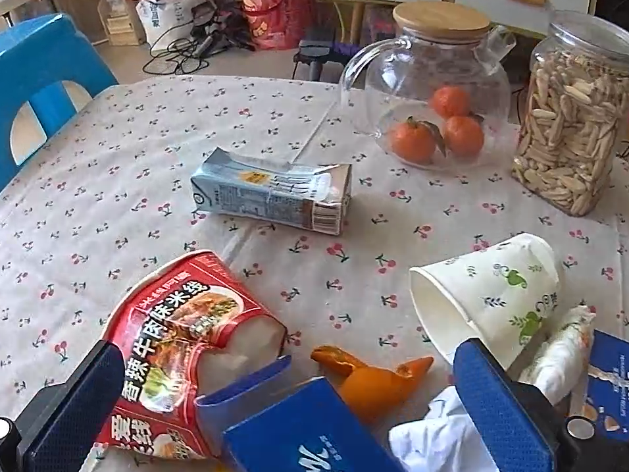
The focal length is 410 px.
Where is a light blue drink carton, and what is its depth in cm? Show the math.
Pixel: (270, 191)
Opposite edges: (191, 181), (349, 200)
Size in the image = √((349 - 191)² + (200 - 181)²) = 159 px
Real size ≈ 12.1 cm
Distance = focal length × real size / size in the image = 410 × 12.1 / 159 = 31.2 cm
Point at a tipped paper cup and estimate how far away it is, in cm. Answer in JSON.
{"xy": [482, 295], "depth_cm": 20.3}
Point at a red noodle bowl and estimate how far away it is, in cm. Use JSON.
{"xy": [172, 361], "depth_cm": 20.4}
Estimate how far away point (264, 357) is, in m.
0.206
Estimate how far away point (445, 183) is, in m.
0.330
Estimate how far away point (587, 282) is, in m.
0.244
